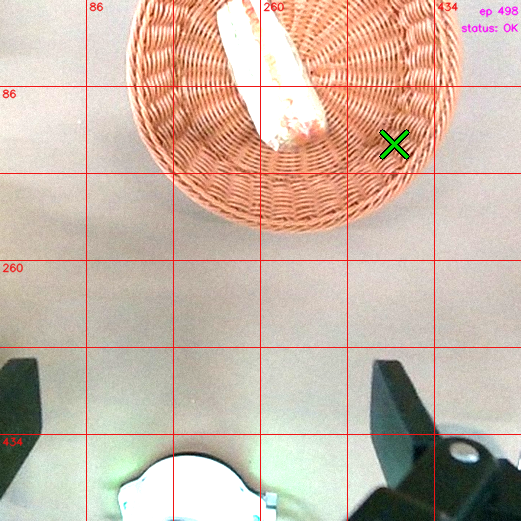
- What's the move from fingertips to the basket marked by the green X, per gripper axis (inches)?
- Your fingertips get to the basket marked by the green X if you move the hand 5.9 inches to the right, 1.2 inches up and 15.1 inches forward.
